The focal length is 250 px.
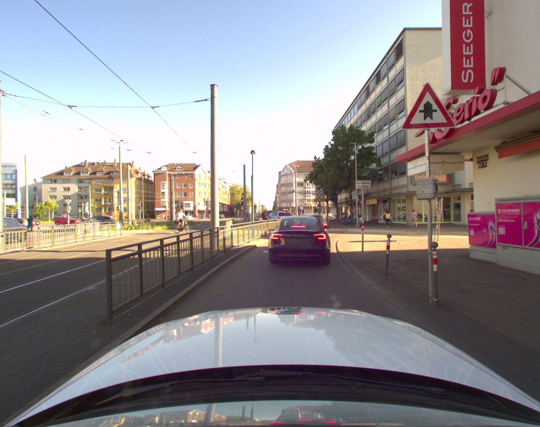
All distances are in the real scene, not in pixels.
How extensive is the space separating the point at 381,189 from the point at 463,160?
75.9ft

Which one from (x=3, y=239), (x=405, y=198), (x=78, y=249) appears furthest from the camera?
(x=405, y=198)

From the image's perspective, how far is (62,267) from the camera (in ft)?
23.3

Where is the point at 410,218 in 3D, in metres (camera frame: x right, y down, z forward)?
(14.17, 0.47, 24.71)

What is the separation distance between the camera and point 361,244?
11.1m

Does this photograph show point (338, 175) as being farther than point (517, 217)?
Yes

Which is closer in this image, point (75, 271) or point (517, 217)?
point (517, 217)

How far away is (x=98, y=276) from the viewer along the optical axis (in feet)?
19.7

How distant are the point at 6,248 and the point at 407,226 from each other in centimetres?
2607

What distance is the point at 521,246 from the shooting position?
5734 mm

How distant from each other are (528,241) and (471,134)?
109 inches

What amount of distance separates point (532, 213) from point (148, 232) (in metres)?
21.3

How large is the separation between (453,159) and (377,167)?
26127 millimetres

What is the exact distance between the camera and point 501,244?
627 centimetres

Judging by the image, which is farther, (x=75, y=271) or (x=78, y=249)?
(x=78, y=249)

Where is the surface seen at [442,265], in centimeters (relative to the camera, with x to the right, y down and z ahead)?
(457, 136, 649)

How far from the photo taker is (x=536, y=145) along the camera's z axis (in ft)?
17.9

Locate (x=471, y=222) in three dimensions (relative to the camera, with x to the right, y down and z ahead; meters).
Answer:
(6.12, 0.28, 7.39)

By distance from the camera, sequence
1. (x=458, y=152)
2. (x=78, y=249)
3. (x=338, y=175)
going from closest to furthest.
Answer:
(x=458, y=152) → (x=78, y=249) → (x=338, y=175)

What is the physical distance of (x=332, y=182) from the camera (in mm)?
27725

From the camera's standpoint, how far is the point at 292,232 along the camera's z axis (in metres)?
6.92

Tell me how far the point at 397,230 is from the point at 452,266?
1455 cm

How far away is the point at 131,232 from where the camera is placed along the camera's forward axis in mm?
20034
